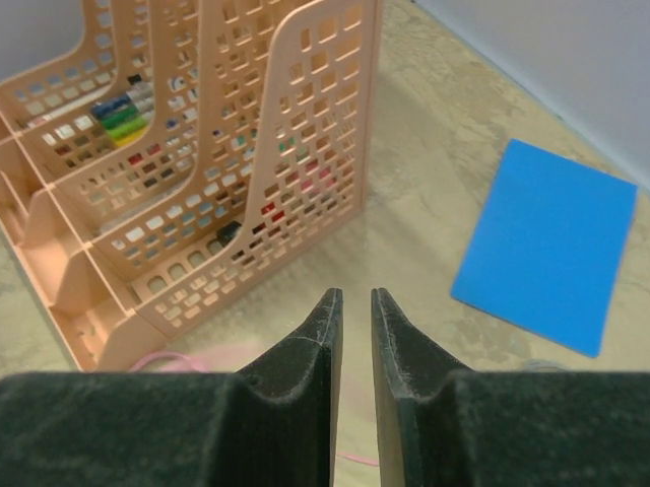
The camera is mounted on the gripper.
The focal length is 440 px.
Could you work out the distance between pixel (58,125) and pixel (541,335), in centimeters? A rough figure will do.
55 centimeters or so.
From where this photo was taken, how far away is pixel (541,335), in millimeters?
Roughly 431 millimeters from the viewpoint.
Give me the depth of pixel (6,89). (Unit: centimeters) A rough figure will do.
Looks like 50 centimeters.
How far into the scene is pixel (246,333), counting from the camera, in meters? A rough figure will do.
Roughly 0.45 meters from the viewpoint.
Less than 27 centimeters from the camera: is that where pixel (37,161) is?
No
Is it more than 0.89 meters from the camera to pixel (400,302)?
No
